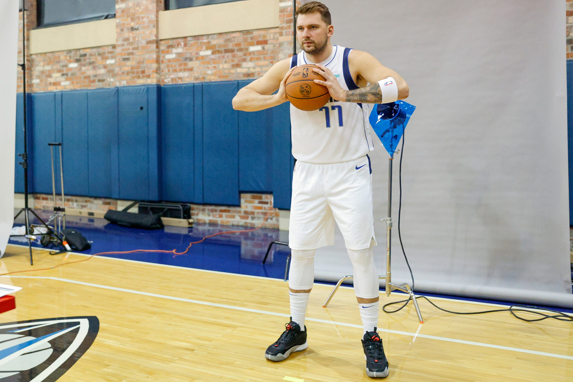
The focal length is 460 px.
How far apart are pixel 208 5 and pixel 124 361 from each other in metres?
5.34

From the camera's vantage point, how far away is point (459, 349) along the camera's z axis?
7.91ft

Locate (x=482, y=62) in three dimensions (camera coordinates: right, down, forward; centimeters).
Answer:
(143, -93, 336)

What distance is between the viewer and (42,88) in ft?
25.4

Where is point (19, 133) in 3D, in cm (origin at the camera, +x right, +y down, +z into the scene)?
(-461, -99, 792)

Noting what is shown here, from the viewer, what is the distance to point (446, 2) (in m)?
3.42

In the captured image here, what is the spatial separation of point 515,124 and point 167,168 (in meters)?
4.78

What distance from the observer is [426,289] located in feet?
11.2

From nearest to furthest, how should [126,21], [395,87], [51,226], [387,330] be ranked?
[395,87] < [387,330] < [51,226] < [126,21]

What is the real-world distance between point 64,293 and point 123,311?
67 centimetres

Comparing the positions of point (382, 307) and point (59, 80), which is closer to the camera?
point (382, 307)

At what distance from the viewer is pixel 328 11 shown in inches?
79.0

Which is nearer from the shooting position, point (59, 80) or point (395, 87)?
point (395, 87)

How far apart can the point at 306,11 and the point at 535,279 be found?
249cm

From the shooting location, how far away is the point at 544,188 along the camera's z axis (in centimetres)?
323

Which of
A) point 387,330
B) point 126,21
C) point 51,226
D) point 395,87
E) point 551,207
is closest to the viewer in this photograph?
point 395,87

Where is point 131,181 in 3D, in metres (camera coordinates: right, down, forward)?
(-2.30, -0.14, 6.83)

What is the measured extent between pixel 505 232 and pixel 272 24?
4012 mm

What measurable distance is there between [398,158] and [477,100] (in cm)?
70

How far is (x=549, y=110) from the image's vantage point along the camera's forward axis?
3.21m

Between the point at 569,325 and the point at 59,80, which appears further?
the point at 59,80

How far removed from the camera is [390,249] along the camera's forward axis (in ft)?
10.9

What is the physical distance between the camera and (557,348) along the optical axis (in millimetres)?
2412
